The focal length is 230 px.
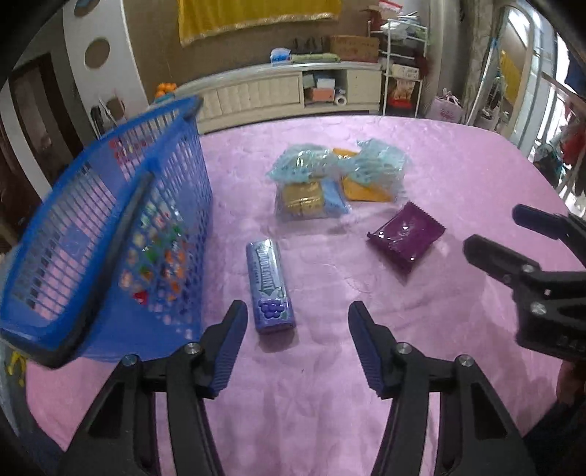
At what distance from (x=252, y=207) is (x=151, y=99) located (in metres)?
1.974

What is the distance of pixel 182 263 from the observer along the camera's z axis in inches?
5.69

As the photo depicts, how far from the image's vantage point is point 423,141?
0.327m

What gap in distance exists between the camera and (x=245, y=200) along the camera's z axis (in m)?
0.255

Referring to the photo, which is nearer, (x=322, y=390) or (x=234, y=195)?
(x=322, y=390)

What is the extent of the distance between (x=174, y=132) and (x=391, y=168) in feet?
0.679

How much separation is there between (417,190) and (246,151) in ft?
0.854

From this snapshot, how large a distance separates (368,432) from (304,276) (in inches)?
5.38

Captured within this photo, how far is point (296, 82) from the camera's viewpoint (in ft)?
3.884

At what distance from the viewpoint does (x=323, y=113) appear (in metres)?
1.408

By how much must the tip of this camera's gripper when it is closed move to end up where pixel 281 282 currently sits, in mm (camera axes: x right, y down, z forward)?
(-11, -7, 38)

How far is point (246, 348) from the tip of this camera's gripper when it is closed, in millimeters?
62

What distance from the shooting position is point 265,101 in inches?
49.97

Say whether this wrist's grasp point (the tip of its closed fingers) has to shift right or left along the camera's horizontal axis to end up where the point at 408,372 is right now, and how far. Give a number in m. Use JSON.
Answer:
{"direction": "right", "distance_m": 0.036}

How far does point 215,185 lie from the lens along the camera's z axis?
0.280 m

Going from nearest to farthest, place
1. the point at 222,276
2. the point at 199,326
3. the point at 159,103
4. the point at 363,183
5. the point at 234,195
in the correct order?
1. the point at 199,326
2. the point at 222,276
3. the point at 363,183
4. the point at 234,195
5. the point at 159,103

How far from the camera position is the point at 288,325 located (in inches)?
6.09

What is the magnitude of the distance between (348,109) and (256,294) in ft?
5.385

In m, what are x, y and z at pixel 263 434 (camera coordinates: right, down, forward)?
(-0.023, 0.130, 0.113)

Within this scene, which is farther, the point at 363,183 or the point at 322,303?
the point at 363,183

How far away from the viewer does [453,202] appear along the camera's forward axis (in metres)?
0.230

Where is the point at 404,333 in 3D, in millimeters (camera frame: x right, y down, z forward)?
(83, 67, 150)

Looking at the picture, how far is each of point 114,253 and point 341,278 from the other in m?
0.163

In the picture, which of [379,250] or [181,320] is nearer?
[181,320]

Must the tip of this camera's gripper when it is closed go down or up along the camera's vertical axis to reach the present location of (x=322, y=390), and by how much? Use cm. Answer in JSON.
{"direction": "down", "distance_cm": 6.5}

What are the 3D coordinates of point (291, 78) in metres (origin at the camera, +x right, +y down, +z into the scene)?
(-0.032, -1.084, 1.156)

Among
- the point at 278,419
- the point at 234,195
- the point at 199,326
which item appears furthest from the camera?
the point at 234,195
